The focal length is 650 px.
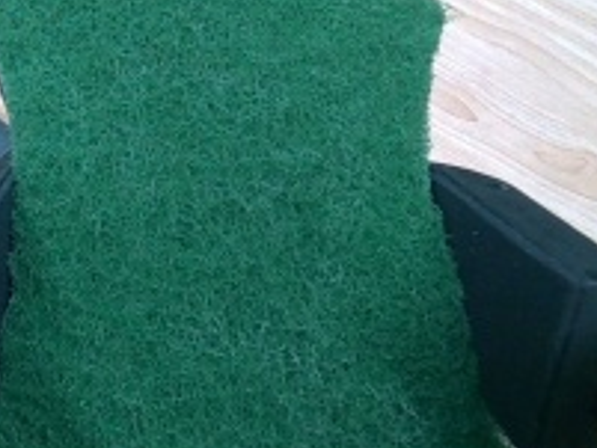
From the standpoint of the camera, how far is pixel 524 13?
36.0cm

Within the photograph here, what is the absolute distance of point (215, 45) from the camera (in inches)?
3.66

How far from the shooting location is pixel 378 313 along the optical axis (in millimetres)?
87

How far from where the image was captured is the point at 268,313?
3.29 inches

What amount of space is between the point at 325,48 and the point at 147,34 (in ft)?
0.087

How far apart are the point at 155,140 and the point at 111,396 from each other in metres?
0.034

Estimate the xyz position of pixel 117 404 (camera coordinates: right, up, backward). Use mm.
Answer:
(-22, -22, -76)

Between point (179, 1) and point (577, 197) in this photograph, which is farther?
point (577, 197)

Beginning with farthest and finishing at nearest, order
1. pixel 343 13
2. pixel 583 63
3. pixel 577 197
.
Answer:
pixel 583 63 > pixel 577 197 > pixel 343 13

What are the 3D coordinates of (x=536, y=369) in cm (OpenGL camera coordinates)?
(2.6, -1.6, -8.1)

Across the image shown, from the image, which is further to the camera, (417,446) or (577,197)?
(577,197)

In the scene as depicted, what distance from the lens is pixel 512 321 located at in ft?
0.275

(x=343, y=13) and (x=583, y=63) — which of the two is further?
(x=583, y=63)

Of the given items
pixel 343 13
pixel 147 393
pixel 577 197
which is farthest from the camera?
pixel 577 197

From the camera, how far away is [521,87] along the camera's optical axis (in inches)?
13.08

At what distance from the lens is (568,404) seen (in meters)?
0.080

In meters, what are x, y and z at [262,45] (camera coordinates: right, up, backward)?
(-0.005, 0.026, -0.095)

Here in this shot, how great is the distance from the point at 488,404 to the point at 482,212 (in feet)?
0.079

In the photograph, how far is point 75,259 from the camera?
0.081m

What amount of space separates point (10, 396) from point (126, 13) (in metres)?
0.057

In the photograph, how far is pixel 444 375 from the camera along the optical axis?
3.44 inches

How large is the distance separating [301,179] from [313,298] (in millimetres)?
16

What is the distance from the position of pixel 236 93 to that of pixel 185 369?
1.53 inches
